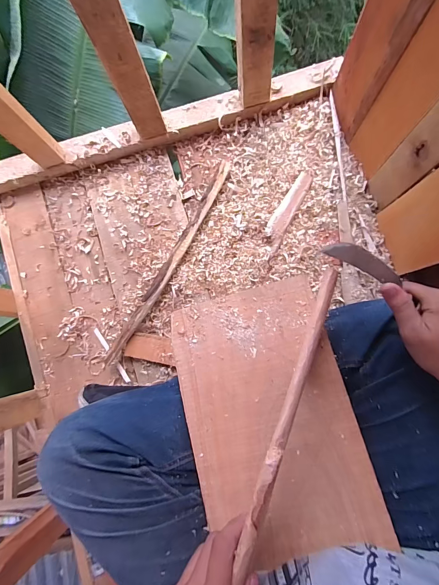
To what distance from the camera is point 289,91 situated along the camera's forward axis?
597 mm

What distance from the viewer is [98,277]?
24.10 inches

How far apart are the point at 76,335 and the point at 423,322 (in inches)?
21.97

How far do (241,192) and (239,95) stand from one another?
0.178m

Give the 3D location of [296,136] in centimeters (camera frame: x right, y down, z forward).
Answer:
(14.9, -30.3, 60.7)

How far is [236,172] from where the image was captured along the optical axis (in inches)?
24.10

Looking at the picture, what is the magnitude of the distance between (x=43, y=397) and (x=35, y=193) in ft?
1.313

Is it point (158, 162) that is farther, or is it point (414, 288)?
point (158, 162)

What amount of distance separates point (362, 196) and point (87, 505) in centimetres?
62.7

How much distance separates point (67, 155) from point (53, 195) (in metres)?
0.086

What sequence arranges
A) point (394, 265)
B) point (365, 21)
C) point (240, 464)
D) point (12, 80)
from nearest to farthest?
1. point (240, 464)
2. point (365, 21)
3. point (394, 265)
4. point (12, 80)

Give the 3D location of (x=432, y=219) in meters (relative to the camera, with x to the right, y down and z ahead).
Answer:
(0.293, -0.100, 0.430)

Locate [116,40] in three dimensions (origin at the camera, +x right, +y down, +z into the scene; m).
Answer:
(-0.134, -0.327, 0.405)

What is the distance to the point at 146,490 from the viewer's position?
361mm

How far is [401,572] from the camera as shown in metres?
0.310

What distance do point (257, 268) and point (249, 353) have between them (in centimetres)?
22.0

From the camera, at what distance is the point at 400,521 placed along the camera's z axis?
0.366 meters

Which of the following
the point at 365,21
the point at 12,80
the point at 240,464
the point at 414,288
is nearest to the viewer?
the point at 414,288

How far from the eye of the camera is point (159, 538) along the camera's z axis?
36.7 centimetres

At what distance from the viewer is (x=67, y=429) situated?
1.253 ft

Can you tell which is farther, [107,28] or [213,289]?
[213,289]

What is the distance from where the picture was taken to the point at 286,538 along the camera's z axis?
350 millimetres

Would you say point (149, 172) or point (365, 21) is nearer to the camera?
point (365, 21)
